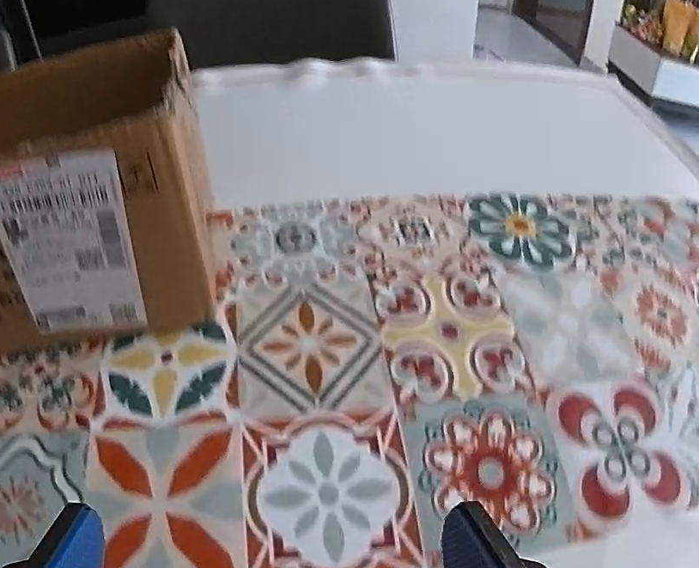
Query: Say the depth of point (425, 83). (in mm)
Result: Maybe 604 millimetres.
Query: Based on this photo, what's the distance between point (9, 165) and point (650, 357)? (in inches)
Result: They're about 16.3 inches apart.
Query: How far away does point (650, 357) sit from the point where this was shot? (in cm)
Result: The camera is 33.5 centimetres from point (650, 357).
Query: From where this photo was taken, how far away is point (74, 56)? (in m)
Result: It's roughly 0.314 metres from the lens.
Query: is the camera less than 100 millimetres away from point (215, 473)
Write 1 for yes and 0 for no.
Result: 0
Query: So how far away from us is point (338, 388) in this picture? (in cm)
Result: Close to 30.8 centimetres.
